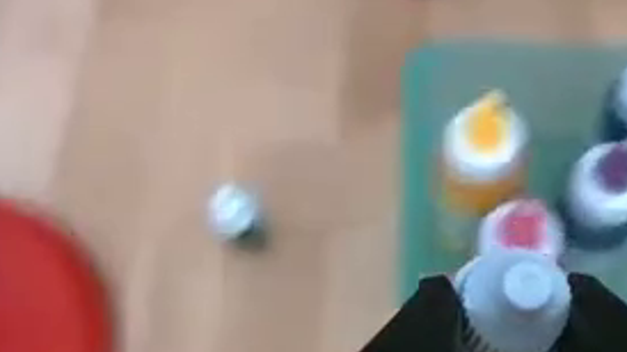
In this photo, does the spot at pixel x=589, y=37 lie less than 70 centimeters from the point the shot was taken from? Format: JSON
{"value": true}
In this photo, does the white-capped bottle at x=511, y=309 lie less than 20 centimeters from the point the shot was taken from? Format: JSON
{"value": true}
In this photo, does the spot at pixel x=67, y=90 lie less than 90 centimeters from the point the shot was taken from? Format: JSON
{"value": true}
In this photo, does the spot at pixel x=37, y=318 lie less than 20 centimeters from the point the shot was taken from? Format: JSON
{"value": false}
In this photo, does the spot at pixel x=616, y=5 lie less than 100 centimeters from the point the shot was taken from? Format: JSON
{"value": true}
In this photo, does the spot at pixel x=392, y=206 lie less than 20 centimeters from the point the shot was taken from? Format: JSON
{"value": false}
